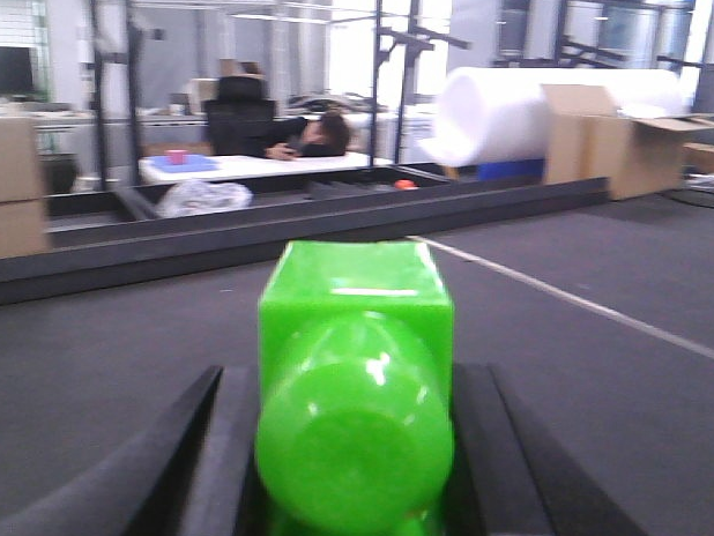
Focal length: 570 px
pixel (588, 503) distance from lens:
78 millimetres.
point-to-point distance the green block at (356, 300)–pixel (477, 206):
1336 millimetres.
the green block at (356, 300) observed depth:
97 millimetres.
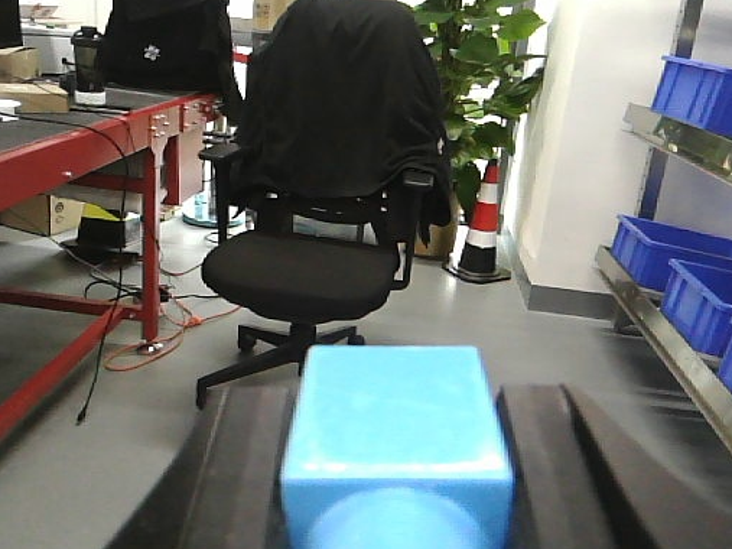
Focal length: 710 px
the light-blue block at (396, 426) distance from lens:
95 millimetres.
point-to-point distance pixel (511, 260)–the light-blue block at (396, 426):
3341 millimetres.
pixel (696, 314) observed depth:
2004 millimetres.
